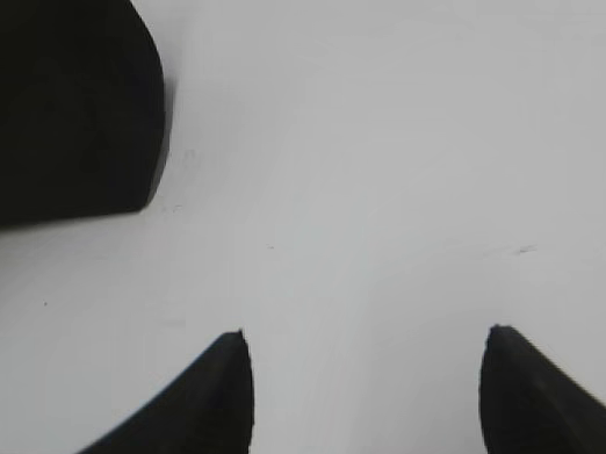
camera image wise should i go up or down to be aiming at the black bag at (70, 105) up
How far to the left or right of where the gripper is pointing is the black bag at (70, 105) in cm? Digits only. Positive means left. 17.8
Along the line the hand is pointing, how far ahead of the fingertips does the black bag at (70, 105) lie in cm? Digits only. 26.4
